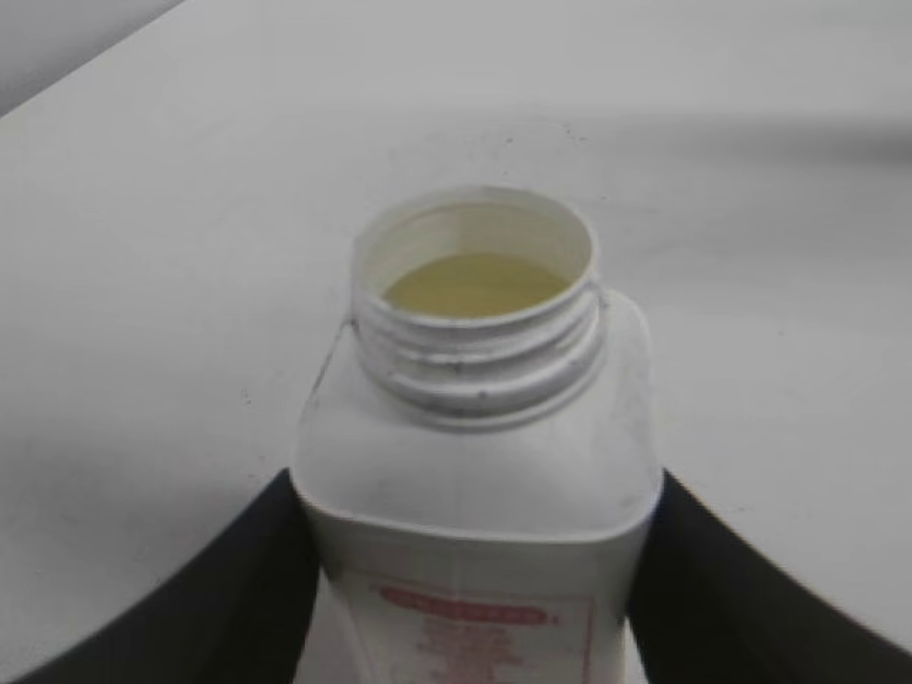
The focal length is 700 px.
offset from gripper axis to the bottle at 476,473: Right by 0 centimeters / up by 2 centimeters.
